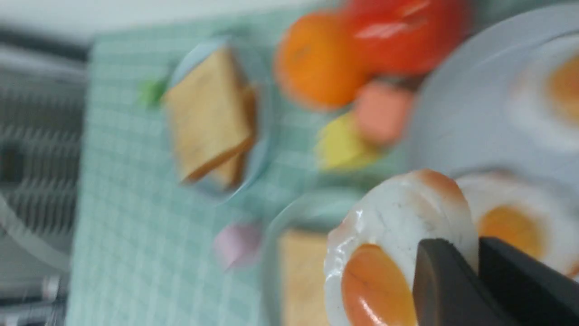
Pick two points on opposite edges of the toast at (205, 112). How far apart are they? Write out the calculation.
True size ≈ 10.6 cm
Endpoints: (194, 68), (219, 165)
Apparent size = √((219 - 194)² + (165 - 68)²) = 100 px
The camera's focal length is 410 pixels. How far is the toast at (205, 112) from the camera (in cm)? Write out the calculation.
Depth = focal length × true size / apparent size = 410 × 10.6 / 100 = 43.5 cm
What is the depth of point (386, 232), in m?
0.132
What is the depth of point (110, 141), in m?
0.664
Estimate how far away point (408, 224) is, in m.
0.126
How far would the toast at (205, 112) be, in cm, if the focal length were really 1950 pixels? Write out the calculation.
Depth = focal length × true size / apparent size = 1950 × 10.6 / 100 = 206.7 cm
